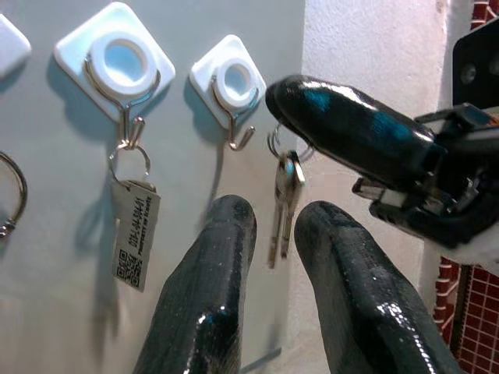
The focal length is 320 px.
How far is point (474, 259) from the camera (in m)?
0.142
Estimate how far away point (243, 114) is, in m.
0.188
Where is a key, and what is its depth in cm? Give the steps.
Location: (136, 199)
Endpoints: (136, 181), (136, 288)
Span in pixels = 288 - 181 = 107 px
True span ~ 5.4 cm
Depth = focal length * true span / span in pixels = 320 * 5.4 / 107 = 16.1 cm
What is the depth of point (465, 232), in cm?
13.7
